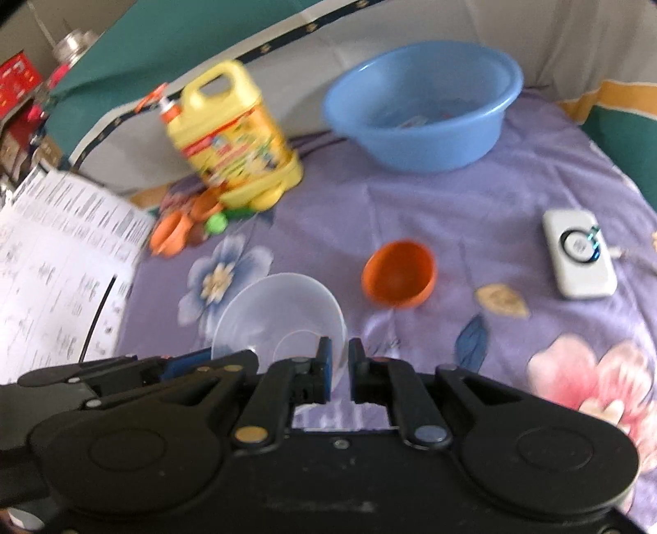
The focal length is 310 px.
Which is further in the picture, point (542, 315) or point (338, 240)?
point (338, 240)

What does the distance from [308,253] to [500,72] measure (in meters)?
0.36

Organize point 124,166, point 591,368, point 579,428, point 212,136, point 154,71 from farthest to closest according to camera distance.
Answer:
point 124,166
point 154,71
point 212,136
point 591,368
point 579,428

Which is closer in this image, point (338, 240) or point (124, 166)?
point (338, 240)

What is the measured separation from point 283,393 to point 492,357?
0.20 m

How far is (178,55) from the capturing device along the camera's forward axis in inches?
15.96

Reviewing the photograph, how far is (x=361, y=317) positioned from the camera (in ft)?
0.95

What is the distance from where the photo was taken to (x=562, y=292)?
203mm

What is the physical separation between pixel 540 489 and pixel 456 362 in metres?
0.21

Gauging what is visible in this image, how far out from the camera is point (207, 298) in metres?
0.40

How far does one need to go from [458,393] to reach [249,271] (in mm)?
358

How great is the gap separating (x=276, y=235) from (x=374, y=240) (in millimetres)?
149

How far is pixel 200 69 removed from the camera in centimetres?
44.9

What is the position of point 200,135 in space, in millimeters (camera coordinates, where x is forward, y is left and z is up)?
(375, 202, 195)

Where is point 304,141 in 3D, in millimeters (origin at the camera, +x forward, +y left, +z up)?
(503, 64, 230)

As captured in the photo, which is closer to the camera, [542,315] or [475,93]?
[542,315]

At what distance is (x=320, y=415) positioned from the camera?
246 millimetres

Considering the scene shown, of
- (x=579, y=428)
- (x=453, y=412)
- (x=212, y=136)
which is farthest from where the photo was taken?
(x=212, y=136)

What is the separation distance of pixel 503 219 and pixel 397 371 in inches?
10.32

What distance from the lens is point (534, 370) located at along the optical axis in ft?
0.63

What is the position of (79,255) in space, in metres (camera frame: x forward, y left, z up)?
(0.495, 0.586, 0.036)

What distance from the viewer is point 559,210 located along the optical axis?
0.800 ft

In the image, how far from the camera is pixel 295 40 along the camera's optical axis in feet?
1.31
